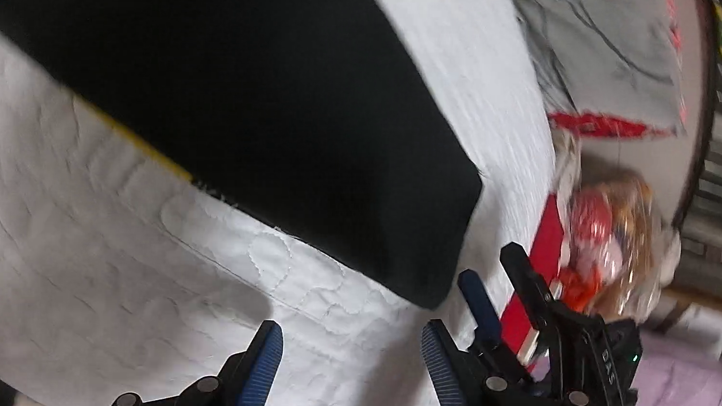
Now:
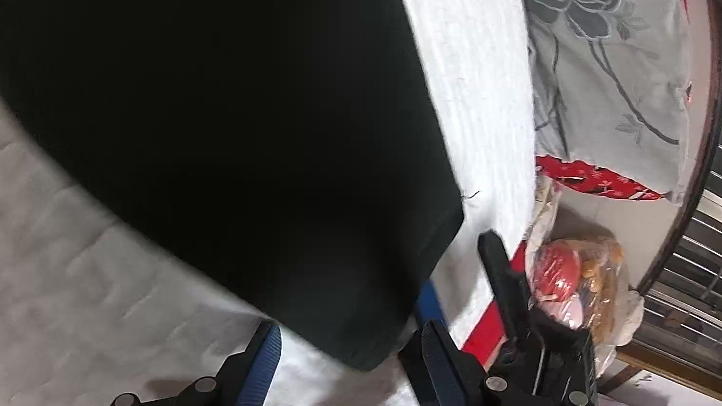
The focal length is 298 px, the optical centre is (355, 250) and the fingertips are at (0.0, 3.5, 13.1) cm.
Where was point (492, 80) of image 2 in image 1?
[489, 66]
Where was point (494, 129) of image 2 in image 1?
[500, 105]
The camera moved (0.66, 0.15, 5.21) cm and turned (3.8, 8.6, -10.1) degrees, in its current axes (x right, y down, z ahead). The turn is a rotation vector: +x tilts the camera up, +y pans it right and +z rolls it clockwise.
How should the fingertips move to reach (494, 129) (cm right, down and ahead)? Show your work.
Same point in image 1: (500, 105)
Lens distortion: too large to triangulate
Depth by eye ~ 21.4 cm
Right of the camera ~ 11.6 cm
Down from the camera ~ -10.1 cm
From the fingertips = (right, down, depth) - fingertips = (11.6, -10.1, 21.4) - (0.0, 3.5, 13.1) = (11.6, -13.6, 8.3) cm
Between the fingers? no
